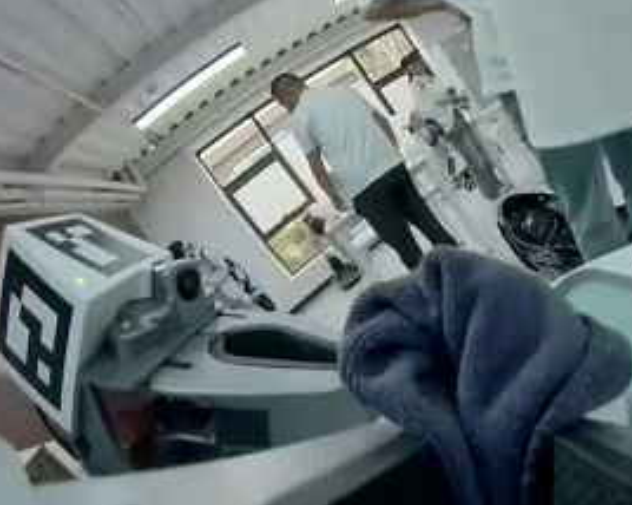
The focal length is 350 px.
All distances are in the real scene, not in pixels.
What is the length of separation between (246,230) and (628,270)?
4.599 metres

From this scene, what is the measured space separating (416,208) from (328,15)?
3199 millimetres

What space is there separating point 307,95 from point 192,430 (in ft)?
6.319

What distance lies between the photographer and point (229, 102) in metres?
4.530

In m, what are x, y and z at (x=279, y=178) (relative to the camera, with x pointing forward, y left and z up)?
(4.637, 0.472, 0.902)

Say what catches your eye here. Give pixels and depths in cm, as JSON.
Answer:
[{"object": "cloth", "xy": [475, 343], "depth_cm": 8.4}]

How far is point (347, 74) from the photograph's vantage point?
4.328 m

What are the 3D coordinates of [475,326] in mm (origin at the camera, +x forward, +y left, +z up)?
(85, -40, -20)

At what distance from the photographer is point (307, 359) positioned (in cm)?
20.6

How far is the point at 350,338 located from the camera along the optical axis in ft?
0.345

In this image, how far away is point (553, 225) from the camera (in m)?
1.384

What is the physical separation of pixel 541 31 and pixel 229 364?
22.3 centimetres

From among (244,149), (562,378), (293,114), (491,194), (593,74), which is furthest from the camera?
(244,149)

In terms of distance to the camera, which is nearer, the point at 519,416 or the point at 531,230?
the point at 519,416

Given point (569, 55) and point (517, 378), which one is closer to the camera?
point (517, 378)

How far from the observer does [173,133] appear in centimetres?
464.7

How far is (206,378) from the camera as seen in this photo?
15.6cm

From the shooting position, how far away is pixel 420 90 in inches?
112.52
